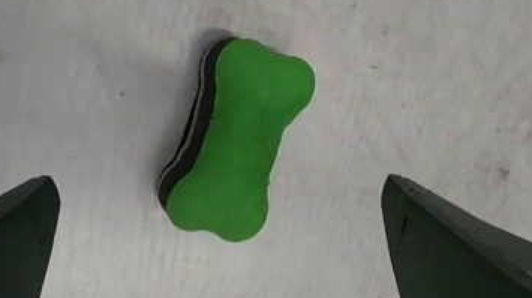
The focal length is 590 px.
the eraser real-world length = 0.070 m
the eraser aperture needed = 0.035 m
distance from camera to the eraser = 0.209 m
